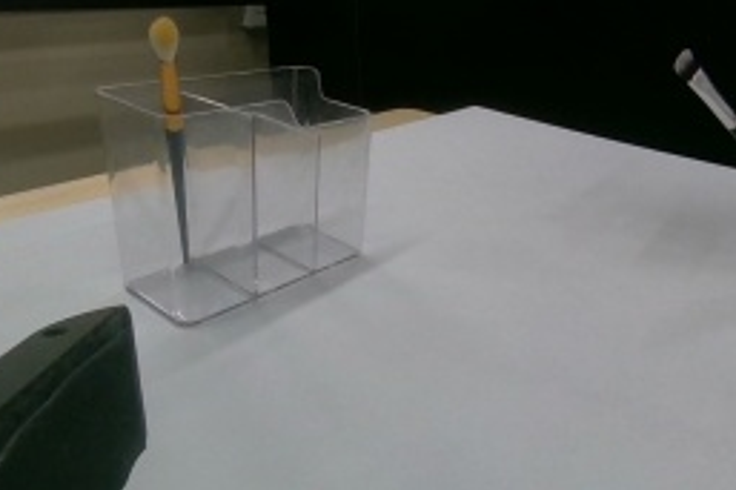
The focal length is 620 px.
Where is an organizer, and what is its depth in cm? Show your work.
Pixel: (264, 181)
Edge pixels: (116, 208), (364, 182)
Size in the image = √((364 - 116)² + (208 - 182)²) = 249 px
Physical size ≈ 12.9 cm
Distance from the camera = focal length × physical size / size in the image = 620 × 12.9 / 249 = 32.1 cm
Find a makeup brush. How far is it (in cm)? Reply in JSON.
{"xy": [164, 30], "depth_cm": 21.5}
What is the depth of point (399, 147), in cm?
57.5
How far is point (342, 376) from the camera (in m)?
0.272
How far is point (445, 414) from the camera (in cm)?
25.6
